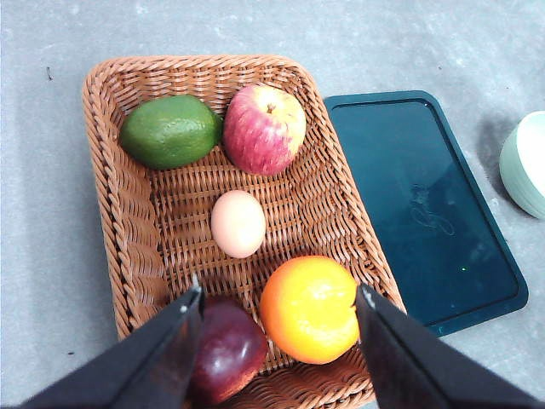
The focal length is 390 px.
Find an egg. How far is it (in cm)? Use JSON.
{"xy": [239, 223], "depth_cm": 30.4}
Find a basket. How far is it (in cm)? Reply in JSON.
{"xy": [129, 231], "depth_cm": 27.1}
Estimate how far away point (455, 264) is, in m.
0.400
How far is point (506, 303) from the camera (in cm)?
39.5
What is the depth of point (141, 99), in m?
0.340
